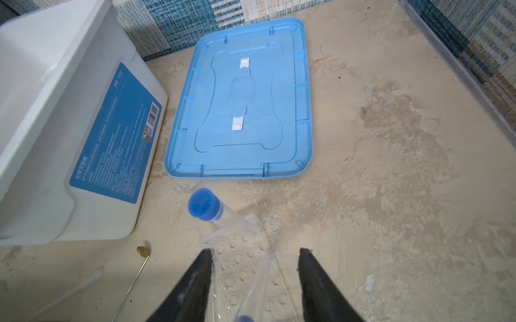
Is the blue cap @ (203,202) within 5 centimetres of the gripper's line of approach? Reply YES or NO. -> YES.
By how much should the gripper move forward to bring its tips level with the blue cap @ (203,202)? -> ~0.8 inches.
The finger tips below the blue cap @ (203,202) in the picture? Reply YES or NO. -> YES.
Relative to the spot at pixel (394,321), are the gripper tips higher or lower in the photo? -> Higher.
